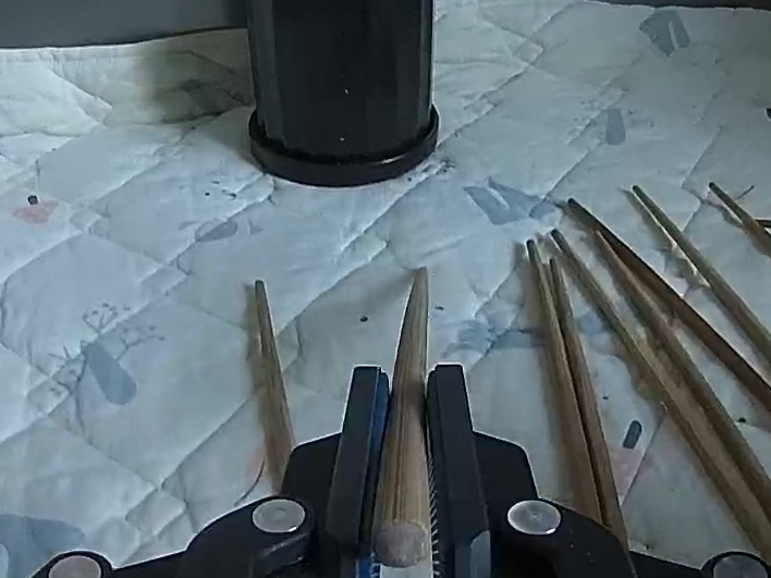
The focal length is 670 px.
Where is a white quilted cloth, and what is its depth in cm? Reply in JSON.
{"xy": [21, 374], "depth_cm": 24.6}
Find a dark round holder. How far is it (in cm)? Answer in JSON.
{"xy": [342, 21], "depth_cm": 32.0}
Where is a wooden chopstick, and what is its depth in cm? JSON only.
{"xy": [711, 277], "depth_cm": 29.7}
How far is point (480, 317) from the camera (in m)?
0.28
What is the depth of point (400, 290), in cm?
29.8
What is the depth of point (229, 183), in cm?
36.7
